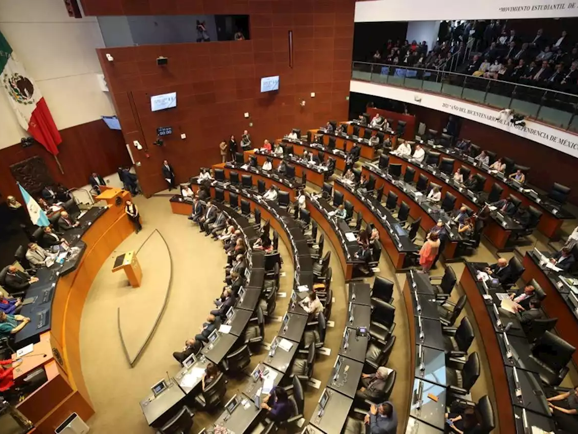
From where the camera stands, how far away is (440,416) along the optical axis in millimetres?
4920

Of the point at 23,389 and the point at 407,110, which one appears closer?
the point at 23,389

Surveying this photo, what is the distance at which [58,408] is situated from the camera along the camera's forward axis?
245 inches

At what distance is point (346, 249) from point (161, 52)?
37.4ft

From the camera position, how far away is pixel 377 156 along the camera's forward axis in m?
15.9

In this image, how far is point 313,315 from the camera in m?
7.09

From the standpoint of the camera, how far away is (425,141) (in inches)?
573

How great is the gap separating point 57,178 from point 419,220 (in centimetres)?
1404

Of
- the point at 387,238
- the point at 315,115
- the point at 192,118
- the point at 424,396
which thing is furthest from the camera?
the point at 315,115

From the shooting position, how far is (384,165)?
13730 mm

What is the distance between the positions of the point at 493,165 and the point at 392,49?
33.1ft

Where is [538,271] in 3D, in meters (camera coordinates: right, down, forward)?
(5.83, 1.28, 7.57)

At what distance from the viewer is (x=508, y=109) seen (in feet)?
36.4

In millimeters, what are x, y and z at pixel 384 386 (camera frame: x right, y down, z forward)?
(1550, 2738, 5319)

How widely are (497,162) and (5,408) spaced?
15.0 m

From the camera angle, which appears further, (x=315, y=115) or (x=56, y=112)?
(x=315, y=115)

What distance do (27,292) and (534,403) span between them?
1063 cm

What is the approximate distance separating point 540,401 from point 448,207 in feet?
21.2

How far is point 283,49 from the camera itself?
1648 centimetres

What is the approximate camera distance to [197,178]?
14.9 metres

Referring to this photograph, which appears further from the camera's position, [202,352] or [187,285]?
[187,285]

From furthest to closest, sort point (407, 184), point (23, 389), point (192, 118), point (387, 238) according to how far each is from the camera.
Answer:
point (192, 118)
point (407, 184)
point (387, 238)
point (23, 389)

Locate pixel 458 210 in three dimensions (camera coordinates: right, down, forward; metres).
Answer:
(5.27, -0.19, 10.15)
